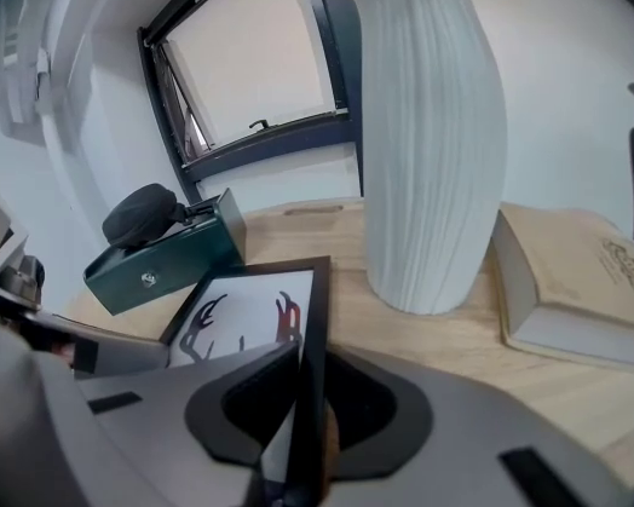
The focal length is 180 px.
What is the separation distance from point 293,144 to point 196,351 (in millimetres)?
644

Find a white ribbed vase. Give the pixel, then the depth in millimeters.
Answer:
(428, 131), 61 millimeters

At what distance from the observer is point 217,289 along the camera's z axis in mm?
165

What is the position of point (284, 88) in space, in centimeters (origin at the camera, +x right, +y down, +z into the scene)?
(-13.0, -66.2, 58.7)

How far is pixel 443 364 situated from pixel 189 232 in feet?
0.829

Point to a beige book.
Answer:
[592,288]

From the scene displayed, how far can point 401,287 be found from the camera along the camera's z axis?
0.113 meters

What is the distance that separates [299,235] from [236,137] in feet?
2.819

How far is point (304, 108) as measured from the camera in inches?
24.72

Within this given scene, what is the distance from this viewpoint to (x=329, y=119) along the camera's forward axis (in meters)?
0.494

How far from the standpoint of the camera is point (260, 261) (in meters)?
0.222

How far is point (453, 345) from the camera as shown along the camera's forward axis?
92 millimetres

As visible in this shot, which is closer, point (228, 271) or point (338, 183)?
point (228, 271)

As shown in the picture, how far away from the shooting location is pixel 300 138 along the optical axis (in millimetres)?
554

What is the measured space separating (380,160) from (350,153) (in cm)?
56.9

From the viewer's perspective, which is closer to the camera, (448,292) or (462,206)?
(462,206)

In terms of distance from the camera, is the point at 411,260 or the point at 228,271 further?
the point at 228,271

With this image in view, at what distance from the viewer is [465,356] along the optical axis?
0.084m

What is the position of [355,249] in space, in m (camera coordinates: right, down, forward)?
(0.042, -0.004, 0.200)
